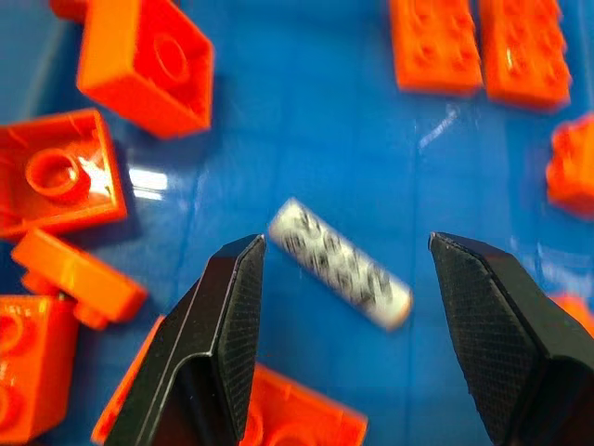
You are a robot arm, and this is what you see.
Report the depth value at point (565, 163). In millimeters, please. 142
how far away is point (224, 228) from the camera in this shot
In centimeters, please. 12.5
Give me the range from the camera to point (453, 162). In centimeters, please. 14.9
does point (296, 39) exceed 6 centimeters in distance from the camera Yes
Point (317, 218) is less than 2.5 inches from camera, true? No
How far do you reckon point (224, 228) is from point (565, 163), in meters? 0.134
